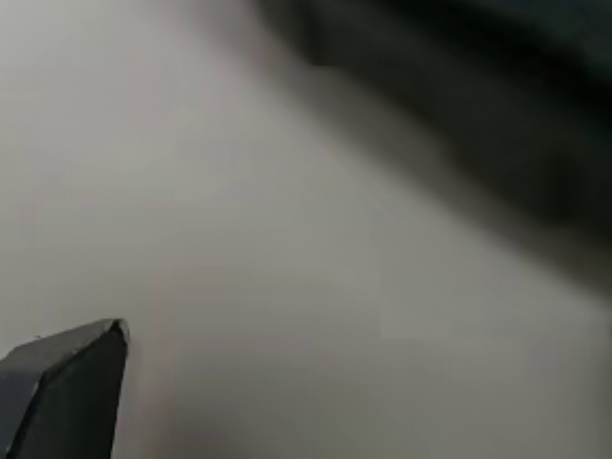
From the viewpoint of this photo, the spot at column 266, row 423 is 97 millimeters away.
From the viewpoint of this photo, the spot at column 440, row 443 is 95 millimeters away.
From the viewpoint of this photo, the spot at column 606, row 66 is 78 millimeters away.
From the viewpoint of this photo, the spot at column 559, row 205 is 101 millimeters away.
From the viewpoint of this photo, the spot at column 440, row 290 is 106 millimeters away.
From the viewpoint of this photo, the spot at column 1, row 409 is 70 millimeters away.
